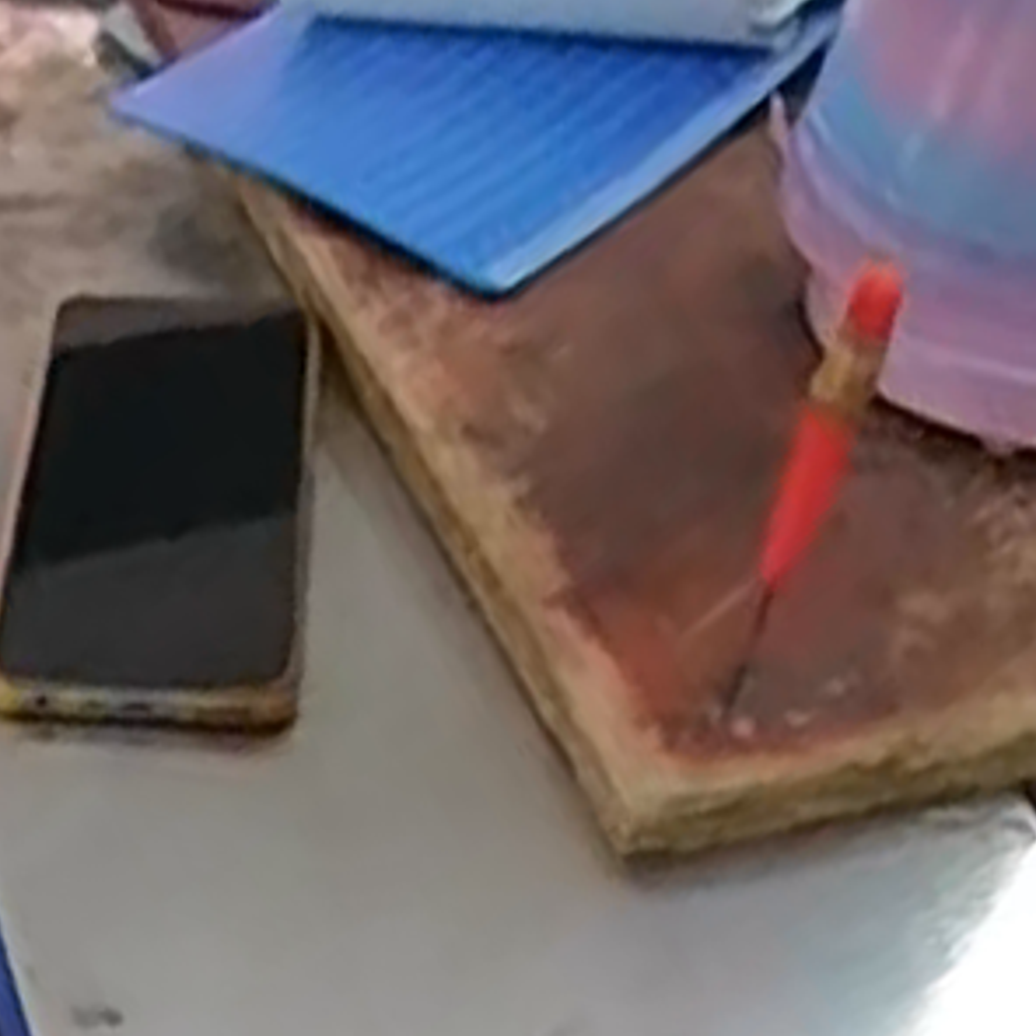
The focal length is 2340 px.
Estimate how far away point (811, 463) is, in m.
0.473
